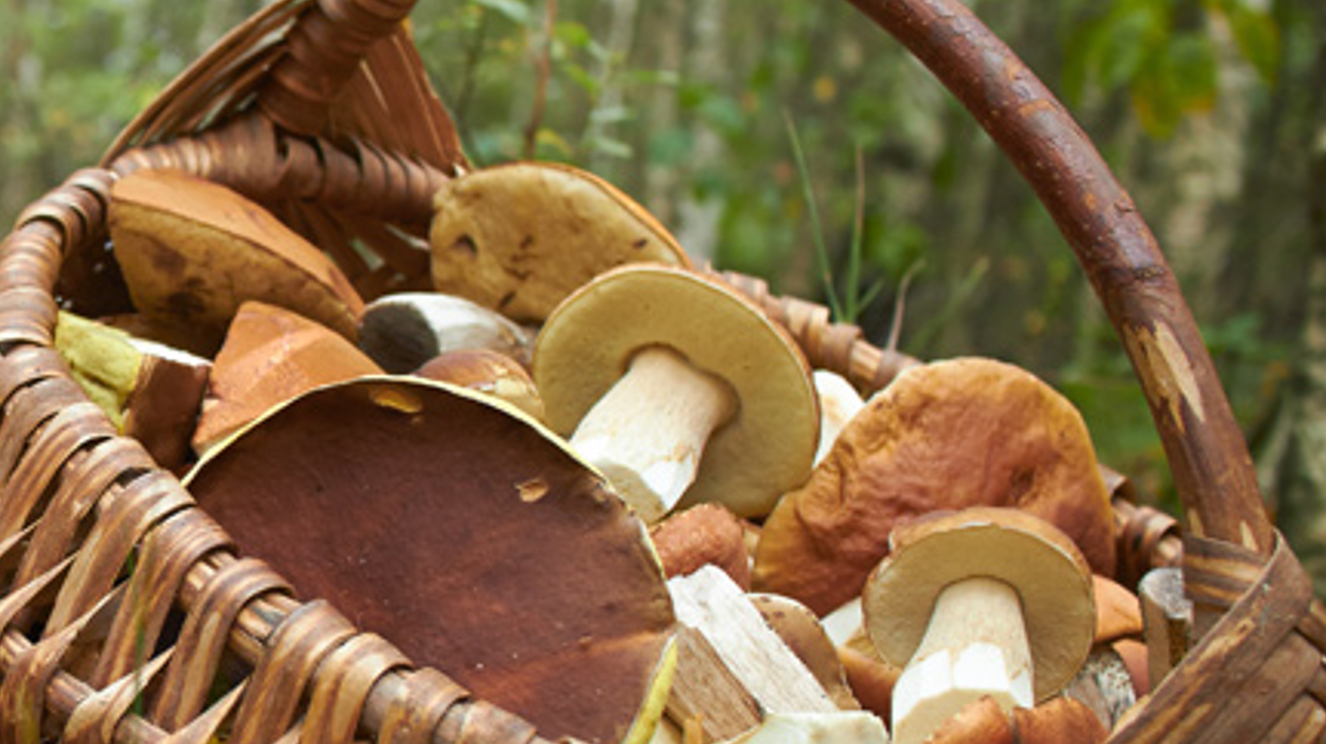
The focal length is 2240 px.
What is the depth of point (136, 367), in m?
0.692
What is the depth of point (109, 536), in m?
0.536
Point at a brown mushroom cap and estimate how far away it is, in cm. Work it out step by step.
Pixel: (453, 545)
Endpoints: (244, 428), (663, 662)
Apparent size = sqrt((663 - 244)**2 + (662 - 428)**2) = 480 px
Actual size ~ 12.5 cm
Distance = focal length * actual size / apparent size = 2240 * 12.5 / 480 = 58.3 cm
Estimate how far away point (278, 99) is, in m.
0.800
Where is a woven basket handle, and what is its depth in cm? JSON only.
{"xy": [918, 35], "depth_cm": 62.2}
